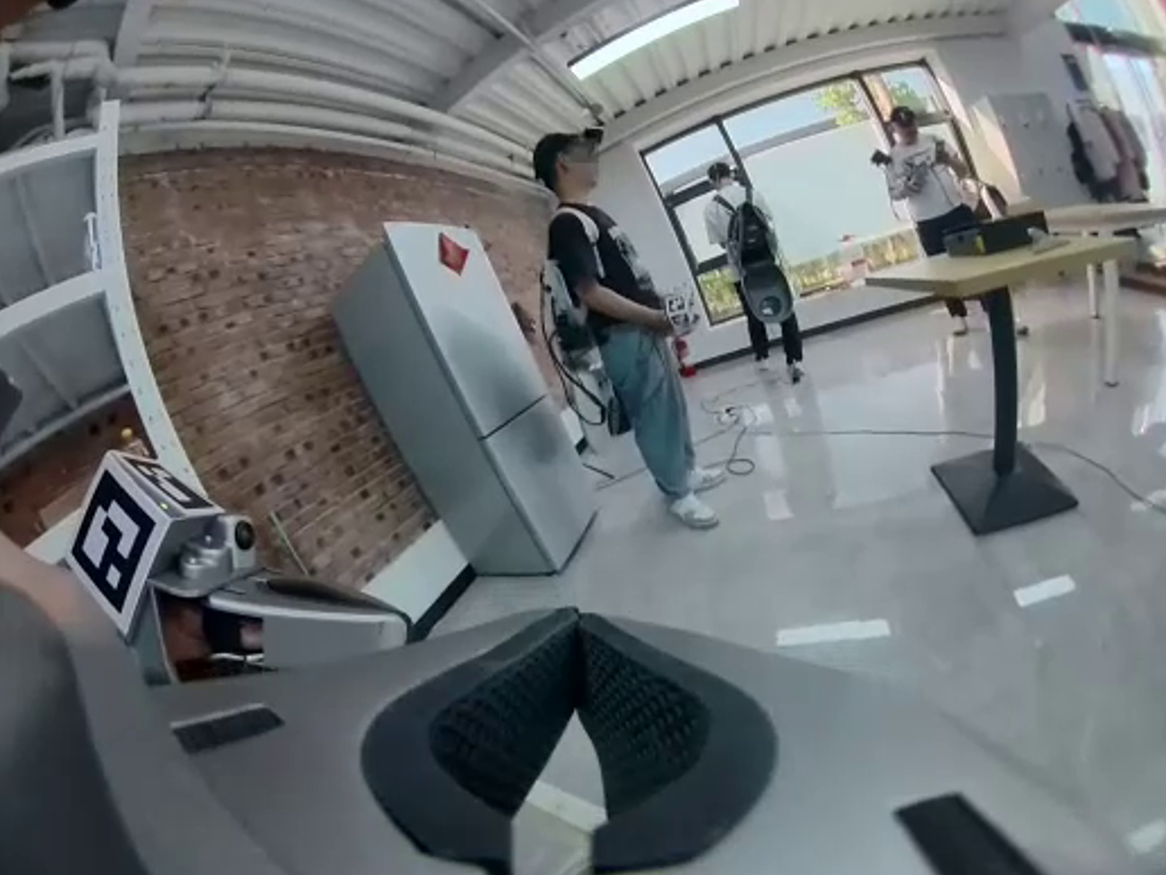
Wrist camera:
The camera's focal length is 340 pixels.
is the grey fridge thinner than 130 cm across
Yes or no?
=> yes
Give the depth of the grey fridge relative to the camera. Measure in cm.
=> Roughly 115 cm from the viewpoint.
